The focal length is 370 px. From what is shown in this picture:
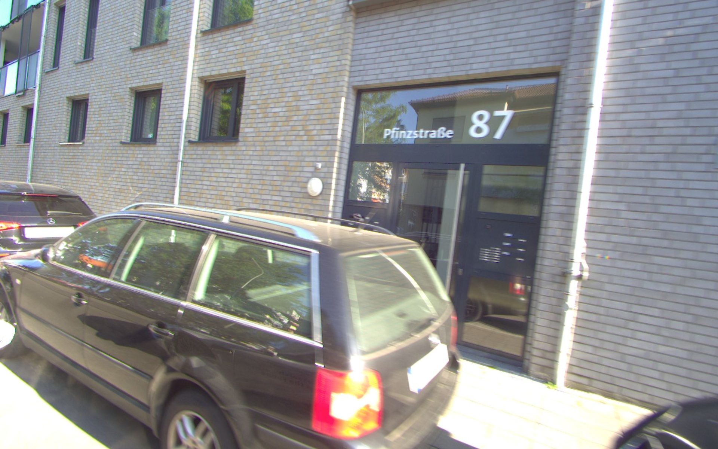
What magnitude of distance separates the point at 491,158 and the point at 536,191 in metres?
1.73

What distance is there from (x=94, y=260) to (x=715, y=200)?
18.1ft

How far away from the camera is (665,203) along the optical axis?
3.58 metres

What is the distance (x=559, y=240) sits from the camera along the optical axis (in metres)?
4.03

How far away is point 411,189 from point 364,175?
76.3 inches

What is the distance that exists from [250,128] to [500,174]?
4371mm

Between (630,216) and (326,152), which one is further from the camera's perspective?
(326,152)

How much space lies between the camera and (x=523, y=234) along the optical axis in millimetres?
4399

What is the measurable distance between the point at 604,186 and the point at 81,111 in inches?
499

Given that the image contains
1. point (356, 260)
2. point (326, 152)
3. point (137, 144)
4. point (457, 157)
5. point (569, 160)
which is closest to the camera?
point (356, 260)

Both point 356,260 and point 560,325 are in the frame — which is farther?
point 560,325

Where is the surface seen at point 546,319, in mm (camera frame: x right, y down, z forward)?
(2038, 900, 4048)

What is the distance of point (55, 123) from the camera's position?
10549mm

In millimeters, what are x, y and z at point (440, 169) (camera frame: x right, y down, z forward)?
(1072, -840, 4934)

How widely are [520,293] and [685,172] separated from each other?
9.79ft

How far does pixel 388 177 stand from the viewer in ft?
23.7

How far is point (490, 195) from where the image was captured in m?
6.29

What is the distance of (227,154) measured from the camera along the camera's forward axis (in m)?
6.82

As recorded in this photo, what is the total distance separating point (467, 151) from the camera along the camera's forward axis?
4.79 meters

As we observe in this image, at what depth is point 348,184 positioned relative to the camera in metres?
5.70

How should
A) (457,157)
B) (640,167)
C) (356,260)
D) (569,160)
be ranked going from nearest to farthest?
(356,260)
(640,167)
(569,160)
(457,157)

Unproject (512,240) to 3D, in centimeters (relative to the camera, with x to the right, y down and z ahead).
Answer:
(183, 6, 446)
